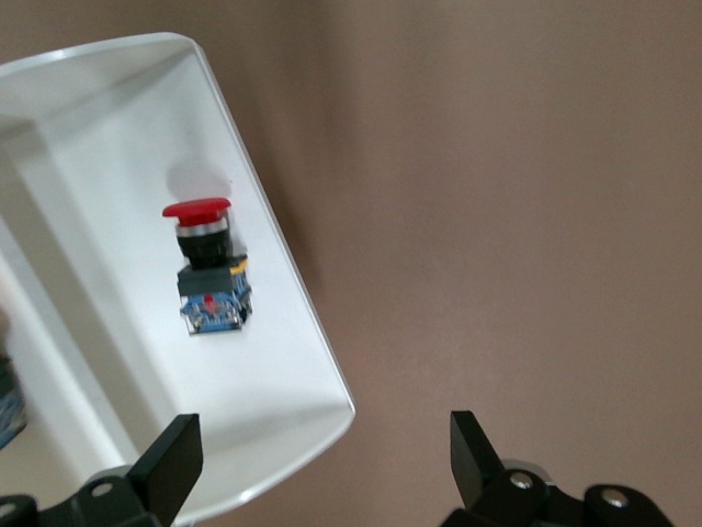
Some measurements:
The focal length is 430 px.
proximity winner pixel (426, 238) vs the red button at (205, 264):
red button at (205, 264)
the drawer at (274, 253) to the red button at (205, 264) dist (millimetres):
43
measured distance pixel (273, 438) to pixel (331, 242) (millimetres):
199
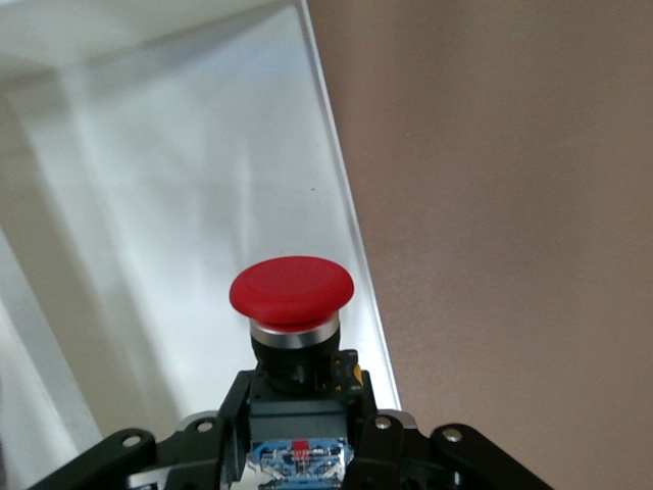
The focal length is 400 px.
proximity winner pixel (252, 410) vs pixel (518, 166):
pixel (252, 410)
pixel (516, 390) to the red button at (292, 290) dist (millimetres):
332
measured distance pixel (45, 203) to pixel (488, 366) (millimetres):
360
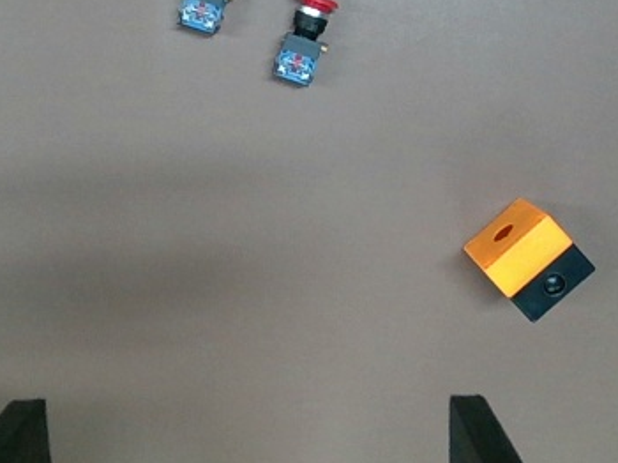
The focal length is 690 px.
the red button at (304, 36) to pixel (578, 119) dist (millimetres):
266
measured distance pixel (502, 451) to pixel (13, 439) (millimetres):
93
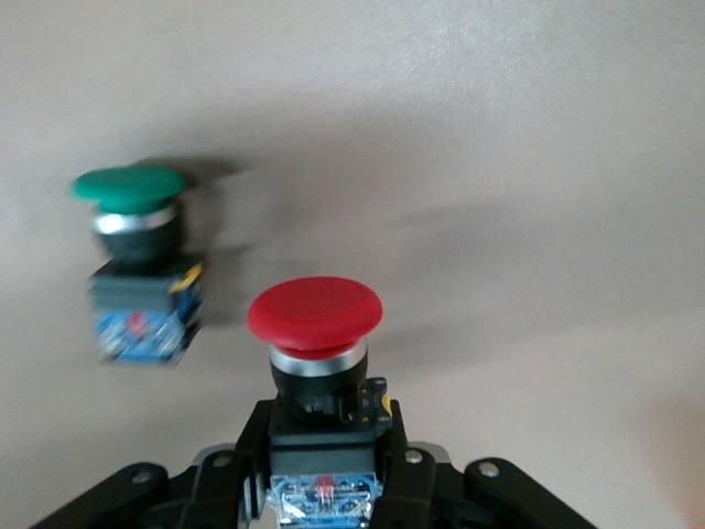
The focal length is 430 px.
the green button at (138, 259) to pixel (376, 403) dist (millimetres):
110
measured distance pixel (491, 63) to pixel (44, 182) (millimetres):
195
